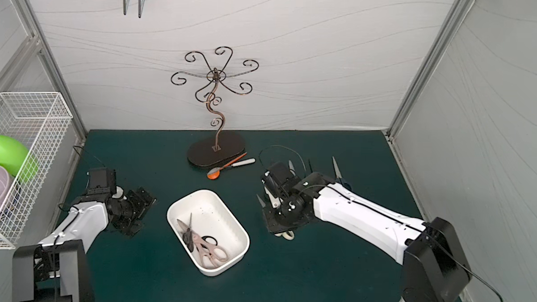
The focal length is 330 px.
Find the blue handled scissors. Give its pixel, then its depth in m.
(338, 174), 1.115 m
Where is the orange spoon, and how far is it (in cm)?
(213, 174), 111.3 cm
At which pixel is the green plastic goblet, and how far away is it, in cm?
(11, 153), 64.2 cm
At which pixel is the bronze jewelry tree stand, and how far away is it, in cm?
(220, 149), 116.5 cm
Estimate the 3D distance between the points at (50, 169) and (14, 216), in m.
0.145
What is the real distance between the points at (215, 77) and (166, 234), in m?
0.467
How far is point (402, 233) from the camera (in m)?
0.495
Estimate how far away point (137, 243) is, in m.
0.887
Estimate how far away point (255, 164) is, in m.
1.143
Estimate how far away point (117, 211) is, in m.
0.737
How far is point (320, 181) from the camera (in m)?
0.638
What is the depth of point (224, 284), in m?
0.887
